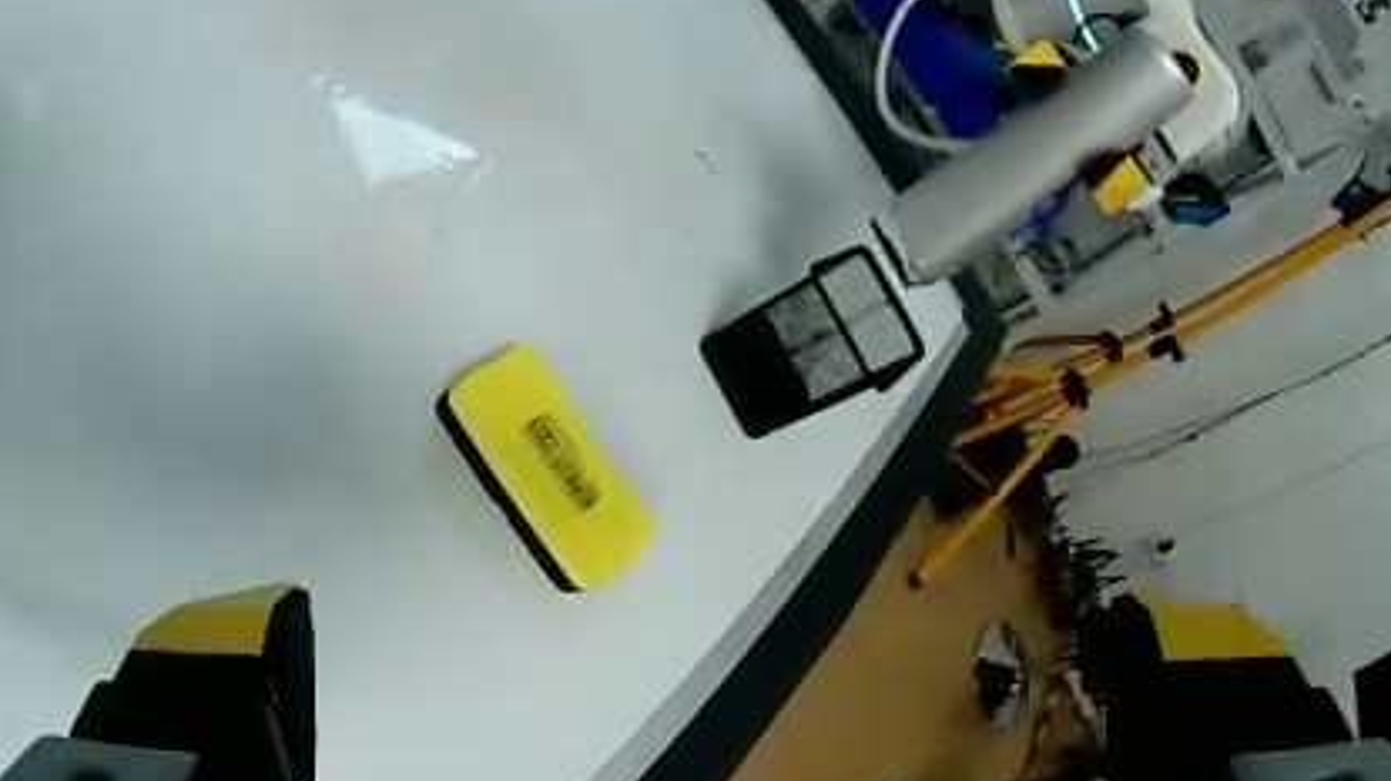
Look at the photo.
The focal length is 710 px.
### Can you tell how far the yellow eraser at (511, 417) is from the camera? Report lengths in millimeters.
295 millimeters

